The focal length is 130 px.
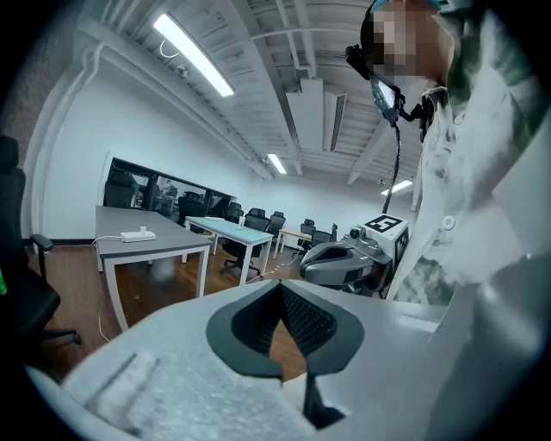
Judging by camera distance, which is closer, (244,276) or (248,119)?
(244,276)

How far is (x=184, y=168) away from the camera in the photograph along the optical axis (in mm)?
2103

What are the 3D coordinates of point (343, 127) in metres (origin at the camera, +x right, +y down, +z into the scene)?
(1.126, -1.520, 1.803)

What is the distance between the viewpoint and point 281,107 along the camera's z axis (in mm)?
1449

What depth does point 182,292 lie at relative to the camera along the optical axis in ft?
3.534

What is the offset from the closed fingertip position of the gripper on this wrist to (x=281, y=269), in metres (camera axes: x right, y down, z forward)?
(0.064, 0.933, 2.269)

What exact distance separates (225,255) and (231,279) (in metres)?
0.814

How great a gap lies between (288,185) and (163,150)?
3.390 meters

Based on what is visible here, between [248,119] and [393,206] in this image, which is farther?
[393,206]

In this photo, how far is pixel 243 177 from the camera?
12.859ft

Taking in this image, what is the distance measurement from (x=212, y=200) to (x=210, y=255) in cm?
174.2

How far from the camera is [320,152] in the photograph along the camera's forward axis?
9.148 ft

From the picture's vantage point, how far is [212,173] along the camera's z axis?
279.0 cm

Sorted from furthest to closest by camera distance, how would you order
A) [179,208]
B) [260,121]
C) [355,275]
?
[260,121] > [179,208] > [355,275]

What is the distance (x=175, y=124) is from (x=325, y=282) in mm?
2870

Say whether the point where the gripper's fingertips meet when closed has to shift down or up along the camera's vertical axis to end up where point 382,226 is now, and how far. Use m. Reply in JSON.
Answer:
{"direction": "up", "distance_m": 0.039}

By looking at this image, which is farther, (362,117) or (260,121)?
(260,121)

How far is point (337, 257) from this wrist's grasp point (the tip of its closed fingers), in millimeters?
101

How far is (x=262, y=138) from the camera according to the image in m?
2.767

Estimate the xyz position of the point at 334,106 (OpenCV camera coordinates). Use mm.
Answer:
(678, -1322, 1190)

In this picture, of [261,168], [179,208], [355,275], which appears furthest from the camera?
[261,168]

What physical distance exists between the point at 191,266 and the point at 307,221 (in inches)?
117.10

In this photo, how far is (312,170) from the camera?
3924 millimetres

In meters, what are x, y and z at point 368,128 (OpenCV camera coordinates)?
(1.478, -1.437, 1.599)

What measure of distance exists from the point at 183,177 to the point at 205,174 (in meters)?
0.545

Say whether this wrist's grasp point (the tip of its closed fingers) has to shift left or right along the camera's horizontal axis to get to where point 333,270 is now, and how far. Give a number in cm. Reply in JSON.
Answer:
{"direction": "right", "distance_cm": 6.5}

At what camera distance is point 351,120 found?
5.180 feet
